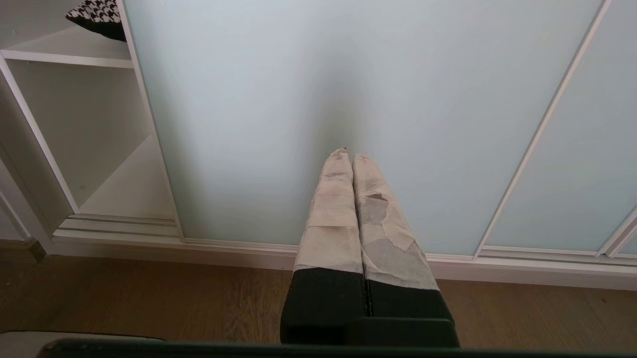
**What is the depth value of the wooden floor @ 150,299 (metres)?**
0.795

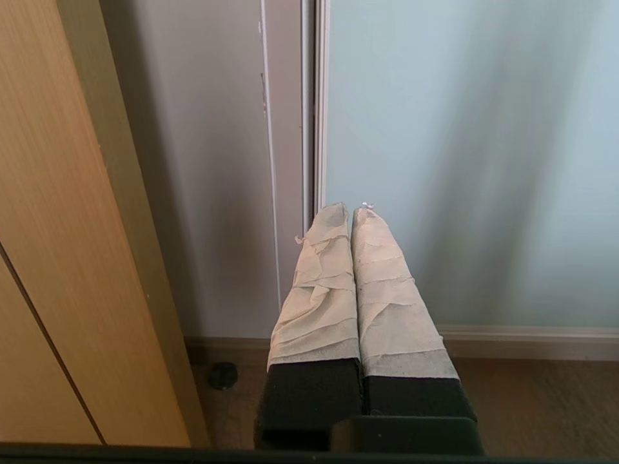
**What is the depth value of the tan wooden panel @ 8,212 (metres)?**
0.371

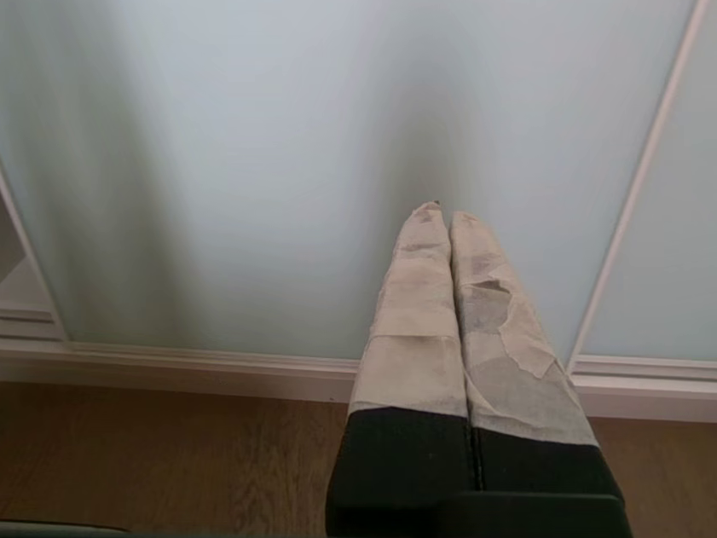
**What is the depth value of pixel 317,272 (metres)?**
0.770

